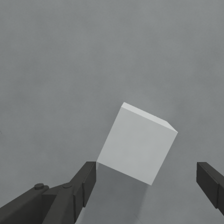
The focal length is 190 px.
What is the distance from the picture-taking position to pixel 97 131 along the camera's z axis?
0.181 meters

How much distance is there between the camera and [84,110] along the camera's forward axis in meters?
0.180

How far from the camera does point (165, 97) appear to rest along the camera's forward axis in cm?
17.0

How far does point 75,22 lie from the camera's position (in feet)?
0.561

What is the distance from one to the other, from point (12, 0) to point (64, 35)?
5.3cm

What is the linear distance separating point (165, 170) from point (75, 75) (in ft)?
0.406

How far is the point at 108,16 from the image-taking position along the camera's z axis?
6.58 inches

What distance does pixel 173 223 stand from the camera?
18.5 centimetres

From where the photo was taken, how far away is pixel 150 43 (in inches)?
6.53

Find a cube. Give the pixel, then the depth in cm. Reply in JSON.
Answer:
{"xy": [137, 144], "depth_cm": 13.4}

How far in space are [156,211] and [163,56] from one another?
0.150m

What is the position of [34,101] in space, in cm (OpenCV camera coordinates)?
(-7.1, -1.0, 18.4)

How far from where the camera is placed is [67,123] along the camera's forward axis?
7.22 inches

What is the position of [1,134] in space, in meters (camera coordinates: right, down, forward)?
(-0.105, 0.022, 0.192)
